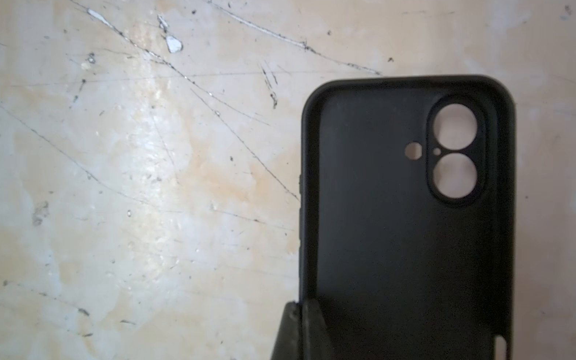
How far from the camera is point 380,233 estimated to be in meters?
0.108

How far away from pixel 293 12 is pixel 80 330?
169 millimetres

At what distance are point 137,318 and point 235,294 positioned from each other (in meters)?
0.048

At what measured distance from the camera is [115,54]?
11.0cm

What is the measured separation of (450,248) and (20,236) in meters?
0.196

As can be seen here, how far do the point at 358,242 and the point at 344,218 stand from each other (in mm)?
12

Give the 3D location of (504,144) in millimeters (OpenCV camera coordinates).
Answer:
(95, -15, 102)

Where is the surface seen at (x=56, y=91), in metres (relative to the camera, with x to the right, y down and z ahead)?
(-0.100, -0.036, 0.112)

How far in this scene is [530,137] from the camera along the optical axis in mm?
106

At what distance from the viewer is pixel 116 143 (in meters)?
0.113

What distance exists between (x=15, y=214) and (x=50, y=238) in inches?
0.70

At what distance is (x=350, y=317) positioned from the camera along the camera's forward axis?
11.1cm

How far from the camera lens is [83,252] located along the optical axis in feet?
0.386

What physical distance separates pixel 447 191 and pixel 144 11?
151mm

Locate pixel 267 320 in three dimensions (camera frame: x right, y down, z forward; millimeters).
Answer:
(-9, 63, 117)

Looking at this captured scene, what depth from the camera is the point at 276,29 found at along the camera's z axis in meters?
0.106

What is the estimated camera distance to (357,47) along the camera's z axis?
0.106 m

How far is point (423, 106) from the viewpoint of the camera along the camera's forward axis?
104mm
